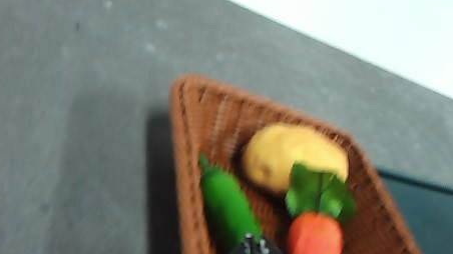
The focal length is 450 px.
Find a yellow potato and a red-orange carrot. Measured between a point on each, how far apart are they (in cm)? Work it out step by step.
Yellow potato: at (279, 146), depth ≈ 35.8 cm
Red-orange carrot: at (314, 241), depth ≈ 31.8 cm
Difference across the image ≈ 7.1 cm
Depth difference = 35.8 − 31.8 = 4.0 cm
Total distance = √(difference across the image² + depth difference²) = √(7.1² + 4.0²) = 8.1 cm
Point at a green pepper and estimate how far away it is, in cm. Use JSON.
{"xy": [230, 214], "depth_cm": 30.4}
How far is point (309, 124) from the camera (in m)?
0.421
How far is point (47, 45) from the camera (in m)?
0.408
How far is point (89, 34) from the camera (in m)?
0.459
